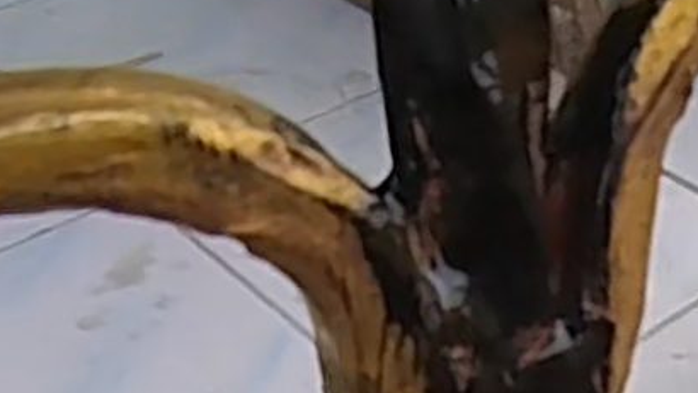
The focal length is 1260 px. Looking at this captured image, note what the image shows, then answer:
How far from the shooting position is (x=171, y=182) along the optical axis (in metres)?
0.081

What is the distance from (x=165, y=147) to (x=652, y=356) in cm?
70.5

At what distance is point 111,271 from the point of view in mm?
760

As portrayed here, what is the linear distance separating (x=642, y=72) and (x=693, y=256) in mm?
769

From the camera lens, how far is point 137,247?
0.789 m

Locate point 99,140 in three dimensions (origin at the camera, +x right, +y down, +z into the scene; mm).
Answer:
(-15, -3, 76)

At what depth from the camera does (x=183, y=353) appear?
0.708 metres

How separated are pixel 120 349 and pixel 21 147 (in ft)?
2.091

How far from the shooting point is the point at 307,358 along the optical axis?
72.7 centimetres

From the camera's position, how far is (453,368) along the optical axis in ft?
0.336

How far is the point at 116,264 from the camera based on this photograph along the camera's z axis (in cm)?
76.9

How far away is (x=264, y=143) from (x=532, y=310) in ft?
0.103

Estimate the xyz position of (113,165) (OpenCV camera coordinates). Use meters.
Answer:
(-0.015, -0.002, 0.078)

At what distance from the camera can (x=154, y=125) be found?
0.256ft

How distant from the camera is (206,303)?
753 mm

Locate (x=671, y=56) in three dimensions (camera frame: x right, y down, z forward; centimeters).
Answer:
(2.6, -1.1, 10.2)

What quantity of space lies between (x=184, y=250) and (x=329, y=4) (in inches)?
15.19
